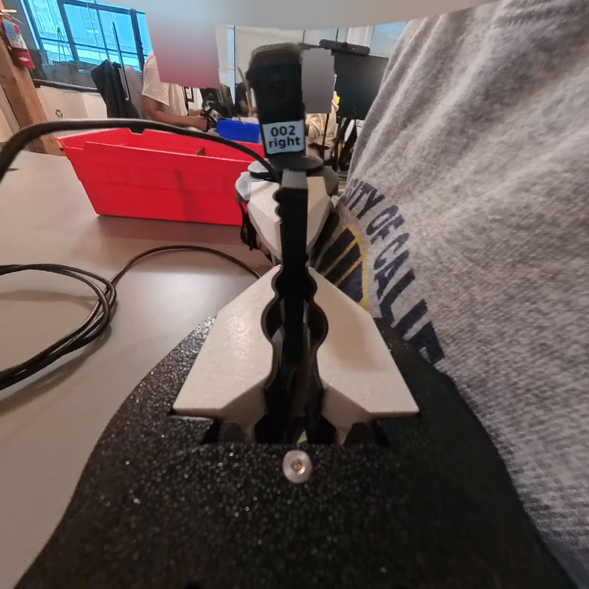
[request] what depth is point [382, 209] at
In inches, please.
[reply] 6.0 inches
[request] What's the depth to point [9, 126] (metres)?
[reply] 3.562 metres
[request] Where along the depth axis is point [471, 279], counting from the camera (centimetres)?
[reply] 7.9 centimetres
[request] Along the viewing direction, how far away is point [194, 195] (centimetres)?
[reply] 37.6 centimetres
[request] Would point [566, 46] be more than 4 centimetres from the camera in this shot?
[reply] yes
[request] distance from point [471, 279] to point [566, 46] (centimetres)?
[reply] 7.9 centimetres
